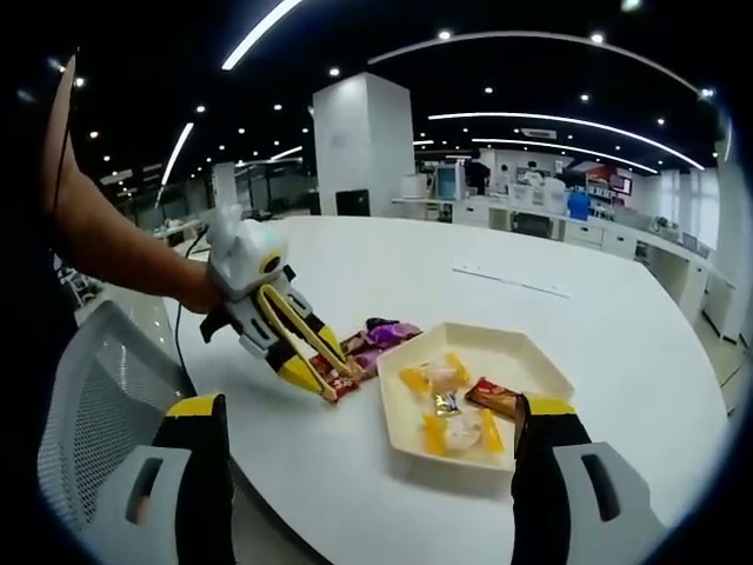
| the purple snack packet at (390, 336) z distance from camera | 13.1 inches. |
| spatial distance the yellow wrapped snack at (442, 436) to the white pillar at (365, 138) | 120.6 inches. |
